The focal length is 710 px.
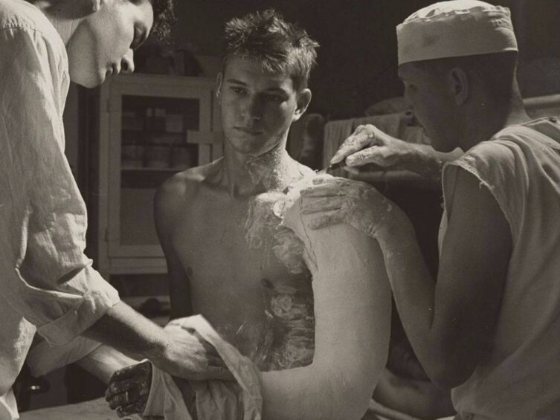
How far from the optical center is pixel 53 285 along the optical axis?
92cm

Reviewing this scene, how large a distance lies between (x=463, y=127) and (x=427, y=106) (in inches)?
2.5

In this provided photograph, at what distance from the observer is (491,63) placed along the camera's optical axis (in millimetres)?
1070

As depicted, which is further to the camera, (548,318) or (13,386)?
(13,386)

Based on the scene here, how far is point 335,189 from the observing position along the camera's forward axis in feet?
4.05

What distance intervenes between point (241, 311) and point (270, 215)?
194 millimetres

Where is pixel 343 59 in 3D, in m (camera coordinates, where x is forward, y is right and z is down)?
(1.36, 0.12, -0.29)

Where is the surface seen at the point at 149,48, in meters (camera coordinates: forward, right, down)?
(1.35, -0.25, -0.31)

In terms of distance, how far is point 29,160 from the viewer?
92 cm

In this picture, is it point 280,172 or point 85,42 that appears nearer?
point 85,42

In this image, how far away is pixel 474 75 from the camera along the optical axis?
1069mm

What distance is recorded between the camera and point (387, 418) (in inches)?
54.1

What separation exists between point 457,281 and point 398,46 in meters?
0.39

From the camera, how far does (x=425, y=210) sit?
125cm

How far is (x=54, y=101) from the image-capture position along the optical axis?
0.95 m

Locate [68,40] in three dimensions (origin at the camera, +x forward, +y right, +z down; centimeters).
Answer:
(111, -33, -27)

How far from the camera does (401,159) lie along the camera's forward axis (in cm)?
120

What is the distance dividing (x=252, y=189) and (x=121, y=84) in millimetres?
320

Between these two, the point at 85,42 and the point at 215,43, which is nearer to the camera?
the point at 85,42

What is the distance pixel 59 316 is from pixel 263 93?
0.57 m

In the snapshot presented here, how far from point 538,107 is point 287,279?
1.75 feet
